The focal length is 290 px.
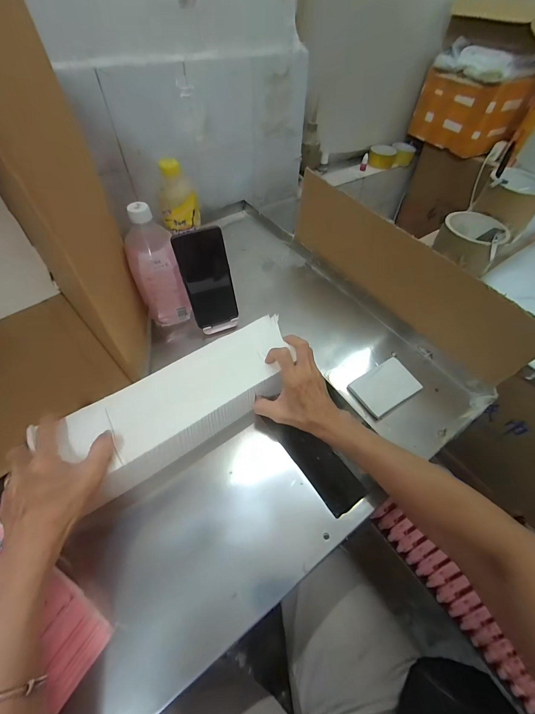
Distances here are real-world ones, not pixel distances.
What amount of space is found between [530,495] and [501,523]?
47.3 centimetres

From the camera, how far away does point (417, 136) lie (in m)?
0.986

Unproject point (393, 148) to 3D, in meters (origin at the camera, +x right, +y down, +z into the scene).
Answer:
(0.434, -0.722, 0.998)

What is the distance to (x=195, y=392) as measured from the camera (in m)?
0.397

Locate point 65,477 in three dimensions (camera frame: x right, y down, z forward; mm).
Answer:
(-199, 118, 295)

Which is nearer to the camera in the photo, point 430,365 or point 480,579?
point 480,579

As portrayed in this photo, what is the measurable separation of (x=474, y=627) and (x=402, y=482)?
225 mm

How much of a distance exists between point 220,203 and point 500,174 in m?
0.568

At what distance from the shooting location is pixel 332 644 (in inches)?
16.50

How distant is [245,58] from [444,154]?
732mm

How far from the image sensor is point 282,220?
2.812ft

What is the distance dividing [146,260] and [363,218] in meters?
0.355

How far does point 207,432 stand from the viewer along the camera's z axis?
400 mm

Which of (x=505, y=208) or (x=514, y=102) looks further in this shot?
(x=514, y=102)

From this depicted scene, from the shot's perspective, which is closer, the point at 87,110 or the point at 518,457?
the point at 87,110

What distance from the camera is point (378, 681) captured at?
38.3cm

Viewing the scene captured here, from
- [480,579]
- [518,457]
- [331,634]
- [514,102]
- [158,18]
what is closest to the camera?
[480,579]

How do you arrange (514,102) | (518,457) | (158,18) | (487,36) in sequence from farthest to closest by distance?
(514,102) → (487,36) → (518,457) → (158,18)

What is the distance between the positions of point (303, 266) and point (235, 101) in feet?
1.223

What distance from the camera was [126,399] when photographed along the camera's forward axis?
0.387 metres

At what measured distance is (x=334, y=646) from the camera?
0.417 m

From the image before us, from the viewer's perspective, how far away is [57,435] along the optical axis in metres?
0.350

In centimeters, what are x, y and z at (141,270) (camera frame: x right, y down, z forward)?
(-19.1, -13.1, 44.5)
